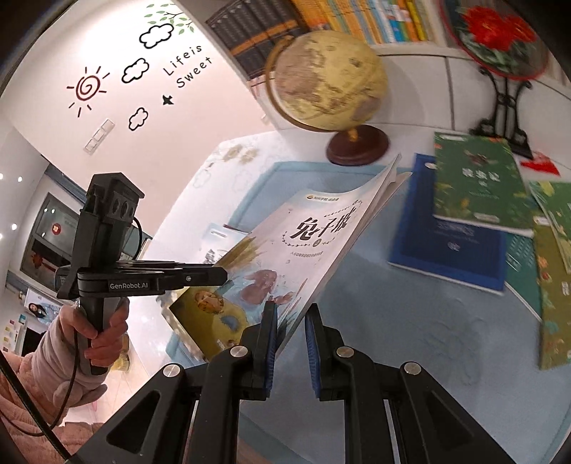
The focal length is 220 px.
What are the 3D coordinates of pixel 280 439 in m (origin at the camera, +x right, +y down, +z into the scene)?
(-0.009, 0.245, 0.209)

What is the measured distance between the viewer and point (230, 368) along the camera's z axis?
0.065 m

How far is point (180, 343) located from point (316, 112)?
18.55 inches

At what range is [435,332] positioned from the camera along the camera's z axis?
7.74 inches

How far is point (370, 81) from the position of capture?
236 mm

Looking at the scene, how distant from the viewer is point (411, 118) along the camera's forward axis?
0.357 m

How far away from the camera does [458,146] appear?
0.875ft

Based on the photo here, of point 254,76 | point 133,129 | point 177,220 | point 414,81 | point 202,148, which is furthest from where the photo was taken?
point 202,148

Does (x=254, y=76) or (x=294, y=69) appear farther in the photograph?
(x=254, y=76)

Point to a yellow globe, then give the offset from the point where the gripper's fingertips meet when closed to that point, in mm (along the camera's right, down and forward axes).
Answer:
[328,82], offset (57, -271, 107)

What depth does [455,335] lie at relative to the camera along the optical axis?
7.14 inches

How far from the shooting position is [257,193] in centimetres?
46.5

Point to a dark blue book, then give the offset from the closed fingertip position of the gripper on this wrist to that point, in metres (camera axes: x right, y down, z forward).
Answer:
(443, 246), offset (0.197, -0.043, 0.100)

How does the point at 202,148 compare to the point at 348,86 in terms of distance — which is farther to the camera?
the point at 202,148

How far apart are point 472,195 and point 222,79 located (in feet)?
6.382

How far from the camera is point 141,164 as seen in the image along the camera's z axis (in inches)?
44.99

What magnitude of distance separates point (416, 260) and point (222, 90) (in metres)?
1.897

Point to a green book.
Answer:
[478, 186]

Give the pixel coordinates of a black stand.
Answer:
[504,112]

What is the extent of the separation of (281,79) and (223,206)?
1.075 feet

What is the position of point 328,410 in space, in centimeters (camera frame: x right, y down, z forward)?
(4.9, 18.9, 20.9)
